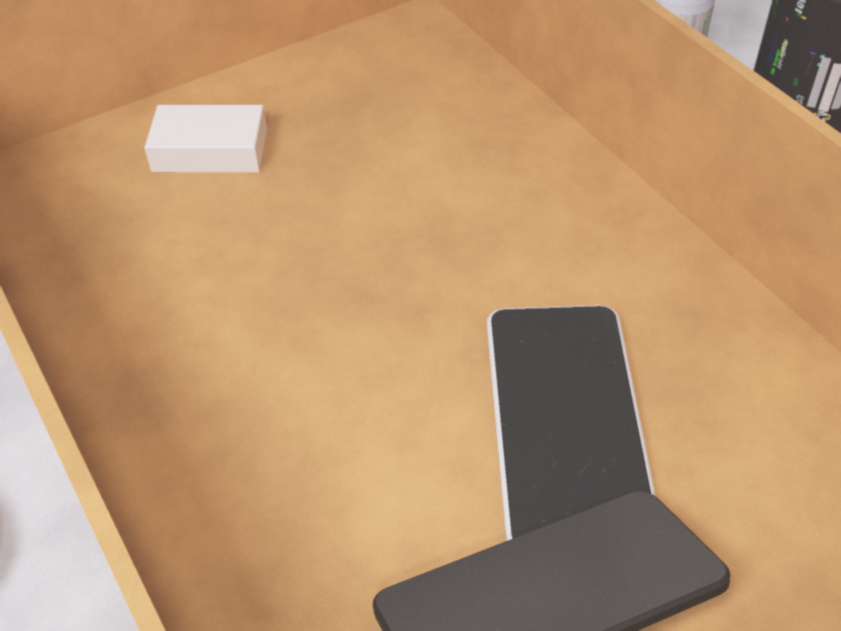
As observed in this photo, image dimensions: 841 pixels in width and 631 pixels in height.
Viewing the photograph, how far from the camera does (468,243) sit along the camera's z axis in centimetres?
64.3

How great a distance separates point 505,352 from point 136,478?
0.208 meters

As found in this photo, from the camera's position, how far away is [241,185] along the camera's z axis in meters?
0.682

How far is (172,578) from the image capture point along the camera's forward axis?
0.500m

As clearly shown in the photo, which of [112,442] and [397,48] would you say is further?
[397,48]

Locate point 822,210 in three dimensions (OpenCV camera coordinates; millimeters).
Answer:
(212, -55, 548)

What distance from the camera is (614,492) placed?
1.695ft

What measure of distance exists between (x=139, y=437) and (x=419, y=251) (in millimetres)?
201

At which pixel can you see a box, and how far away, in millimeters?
[207, 138], 679 millimeters

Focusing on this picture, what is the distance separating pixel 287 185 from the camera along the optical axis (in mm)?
681

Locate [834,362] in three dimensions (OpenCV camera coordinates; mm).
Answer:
(230, 26, 577)

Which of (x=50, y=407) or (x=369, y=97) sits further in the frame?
(x=369, y=97)

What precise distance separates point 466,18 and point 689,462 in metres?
0.409

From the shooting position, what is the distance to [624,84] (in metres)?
0.652

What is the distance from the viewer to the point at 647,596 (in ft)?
1.470

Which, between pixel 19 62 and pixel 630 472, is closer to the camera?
pixel 630 472

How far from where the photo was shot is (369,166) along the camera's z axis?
0.692 meters

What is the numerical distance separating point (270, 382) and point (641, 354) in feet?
0.683
